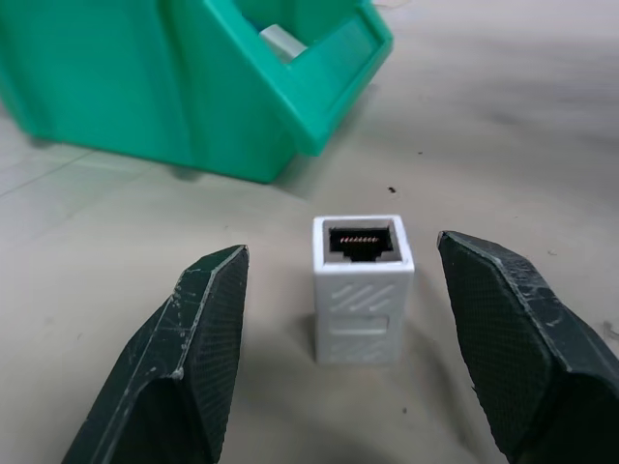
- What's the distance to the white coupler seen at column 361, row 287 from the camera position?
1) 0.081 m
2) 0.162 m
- 1
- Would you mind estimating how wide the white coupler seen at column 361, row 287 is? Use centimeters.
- 2.0 cm.
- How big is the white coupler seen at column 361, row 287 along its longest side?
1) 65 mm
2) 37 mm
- 2
